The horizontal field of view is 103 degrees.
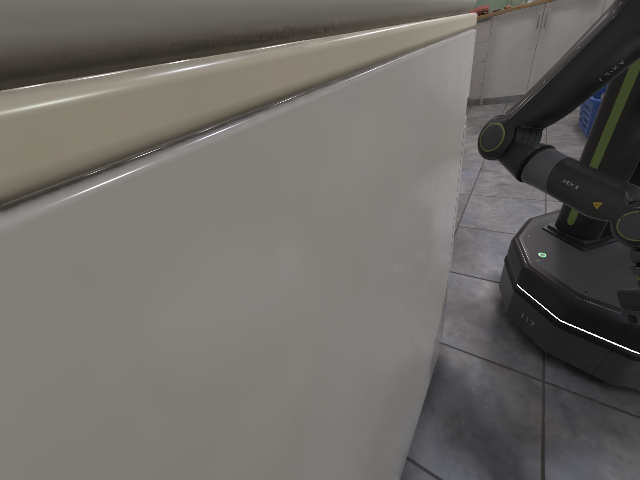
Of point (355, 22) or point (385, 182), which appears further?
point (385, 182)

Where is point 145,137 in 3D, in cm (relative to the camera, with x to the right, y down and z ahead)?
(-4.4, -2.6, 6.5)

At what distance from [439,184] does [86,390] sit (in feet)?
1.275

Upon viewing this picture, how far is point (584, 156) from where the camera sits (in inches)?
26.13

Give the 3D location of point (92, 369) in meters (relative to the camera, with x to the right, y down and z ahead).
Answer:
(-0.057, 0.033, 0.065)

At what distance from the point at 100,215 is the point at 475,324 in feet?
3.477

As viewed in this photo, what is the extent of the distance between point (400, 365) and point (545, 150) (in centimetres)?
47.9

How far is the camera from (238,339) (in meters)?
0.103

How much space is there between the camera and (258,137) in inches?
3.66

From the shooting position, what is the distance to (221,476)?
11.0 cm

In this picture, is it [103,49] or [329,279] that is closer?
[103,49]

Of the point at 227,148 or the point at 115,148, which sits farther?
the point at 227,148

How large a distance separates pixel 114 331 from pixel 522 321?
1.022 metres

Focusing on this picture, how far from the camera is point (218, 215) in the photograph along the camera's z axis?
8.6 cm

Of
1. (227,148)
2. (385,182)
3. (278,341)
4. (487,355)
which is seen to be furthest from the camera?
(487,355)

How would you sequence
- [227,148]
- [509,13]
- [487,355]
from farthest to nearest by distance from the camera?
[509,13] > [487,355] > [227,148]

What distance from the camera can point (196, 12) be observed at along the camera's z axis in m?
0.072

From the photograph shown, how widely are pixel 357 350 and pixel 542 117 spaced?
0.567 metres

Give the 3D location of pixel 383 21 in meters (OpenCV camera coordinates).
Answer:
(0.041, -0.143, 0.168)

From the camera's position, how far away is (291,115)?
0.342 feet

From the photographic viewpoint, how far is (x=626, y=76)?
0.544m

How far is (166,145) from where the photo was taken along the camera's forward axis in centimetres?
7.2

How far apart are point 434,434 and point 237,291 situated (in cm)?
82.2
